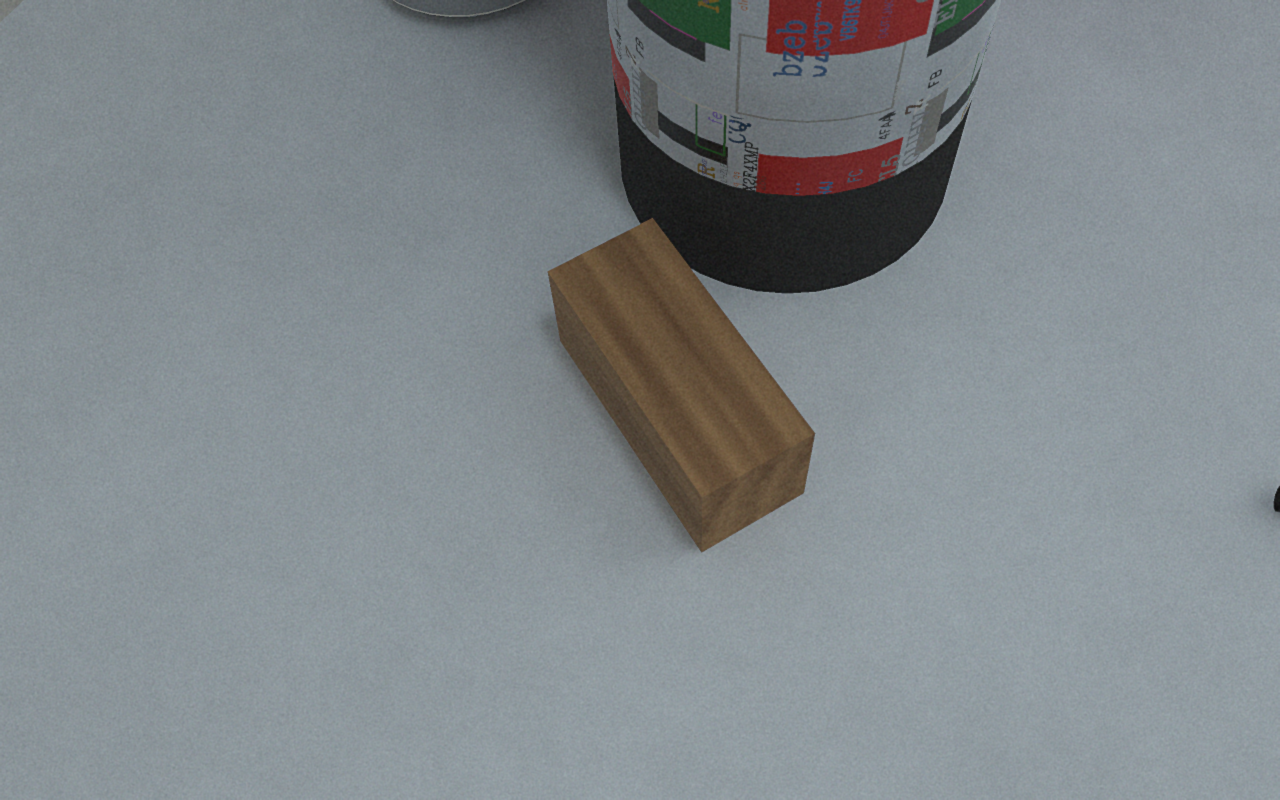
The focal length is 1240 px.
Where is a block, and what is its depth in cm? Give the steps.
Pixel: (681, 384)
Opposite edges: (594, 247), (770, 511)
Span in pixels = sqrt((770 - 594)**2 + (511 - 247)**2) = 317 px
Physical span ~ 7.2 cm
Depth = focal length * physical span / span in pixels = 1240 * 7.2 / 317 = 28.2 cm
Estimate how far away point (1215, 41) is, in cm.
34.7
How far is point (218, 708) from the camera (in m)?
0.267
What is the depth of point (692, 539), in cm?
28.2
